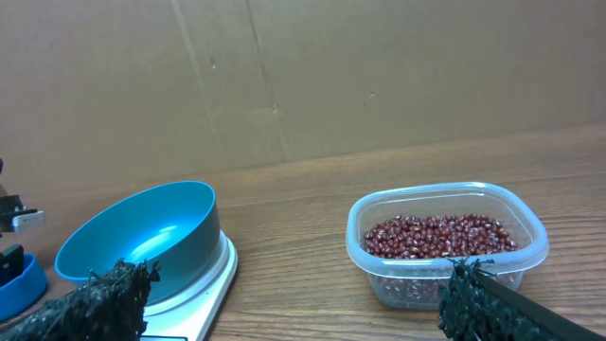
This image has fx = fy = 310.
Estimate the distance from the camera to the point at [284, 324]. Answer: It's 0.299 m away.
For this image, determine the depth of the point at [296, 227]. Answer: That's 0.438 m.
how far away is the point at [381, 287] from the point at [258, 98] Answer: 0.446 m
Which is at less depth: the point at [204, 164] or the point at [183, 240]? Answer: The point at [183, 240] is in front.
